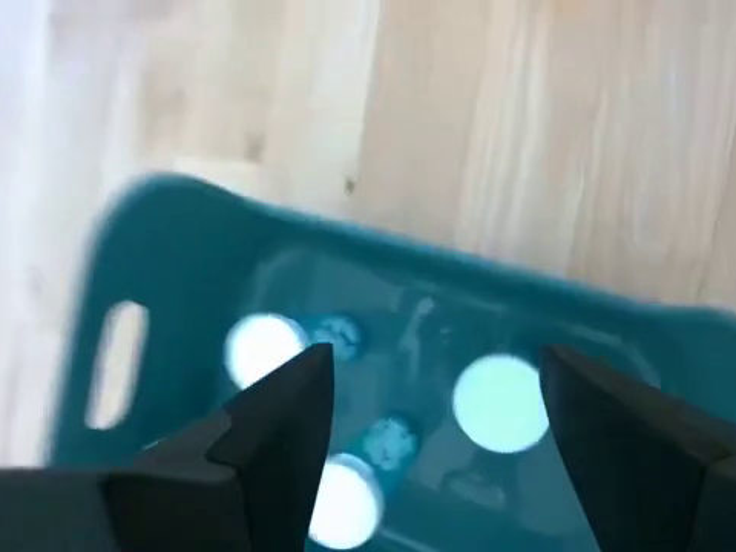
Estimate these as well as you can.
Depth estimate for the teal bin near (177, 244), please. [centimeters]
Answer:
17.9 centimeters.
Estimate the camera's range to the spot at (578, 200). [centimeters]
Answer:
18.6 centimeters.
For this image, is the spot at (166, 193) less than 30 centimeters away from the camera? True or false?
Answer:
True.
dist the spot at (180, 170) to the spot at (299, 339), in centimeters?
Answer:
13.6 centimeters.
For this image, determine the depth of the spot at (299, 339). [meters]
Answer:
0.154 meters.
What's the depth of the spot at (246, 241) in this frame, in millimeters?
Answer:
206 millimeters.
